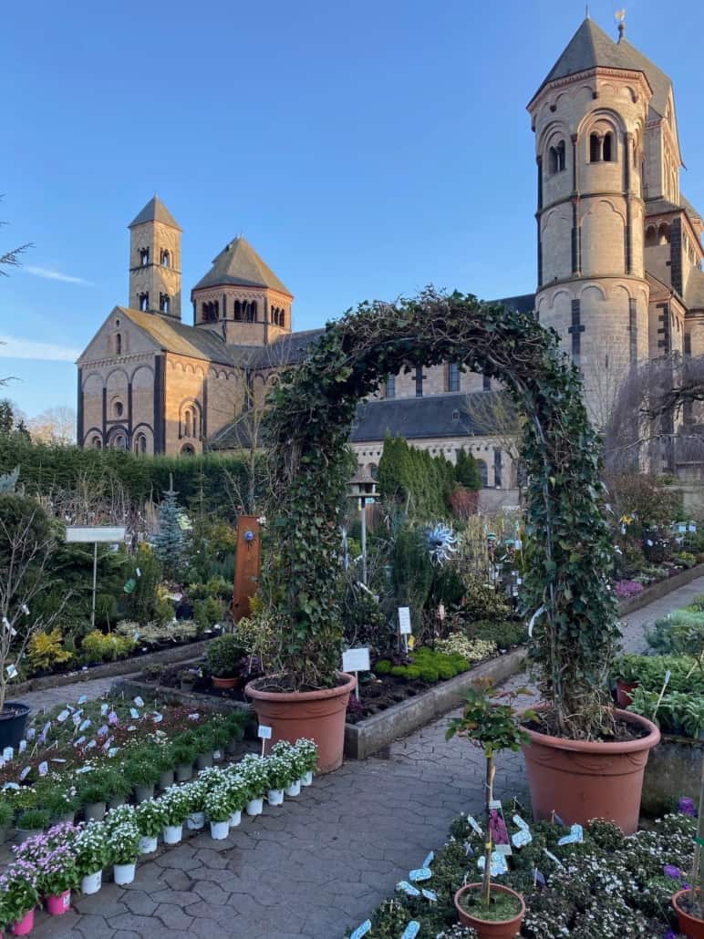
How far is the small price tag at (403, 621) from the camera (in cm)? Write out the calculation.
Edges: (403, 606), (405, 635)
Actual span ≈ 28.7 cm
Apparent span = √((405 − 403)² + (635 − 606)²) = 29 px
Focal length ≈ 680 px
Depth = focal length × actual span / apparent span = 680 × 28.7 / 29 = 673.0 cm
